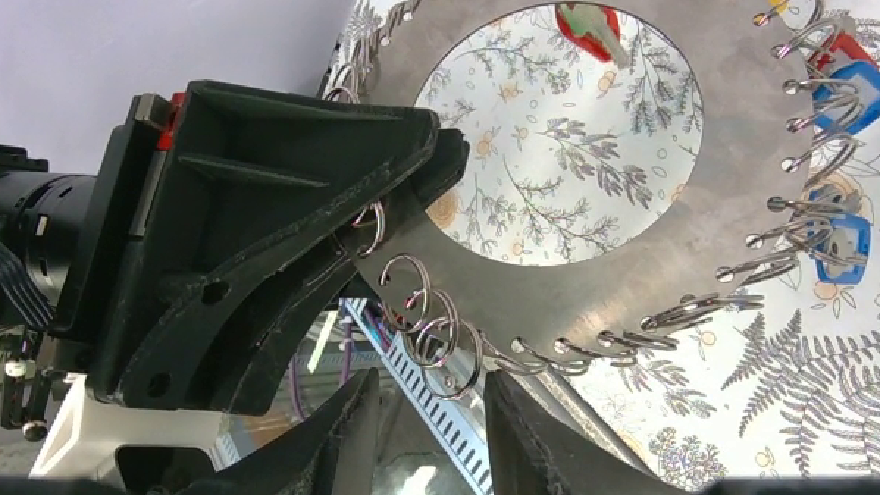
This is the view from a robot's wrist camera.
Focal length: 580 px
I'm aiming for the grey plate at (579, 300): left or right from here? right
Tell me whether the blue key at (866, 80) is left or right of the end effector. right
Teleop check — nudging the hand 0.03 m forward, would it still be short of the blue key at (866, 80)? Reply YES or NO. YES
